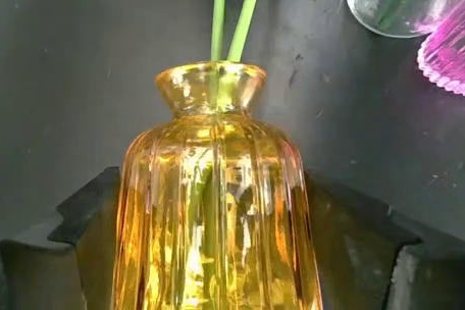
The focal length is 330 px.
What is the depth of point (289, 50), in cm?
19.2
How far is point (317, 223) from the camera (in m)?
0.084
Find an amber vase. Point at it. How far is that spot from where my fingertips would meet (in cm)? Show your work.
Where the fingertips would meet: at (223, 183), depth ≈ 10.9 cm
Amber vase: at (216, 253), depth ≈ 7.1 cm
Forward = object depth − fingertip depth = 7.1 − 10.9 = -3.8 cm
Right of the fingertips ≈ -0.5 cm
Down from the fingertips ≈ 0.8 cm
Distance = √(forward² + right² + down²) = √((-3.8)² + (-0.5)² + 0.8²) = 3.9 cm
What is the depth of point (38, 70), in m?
0.233
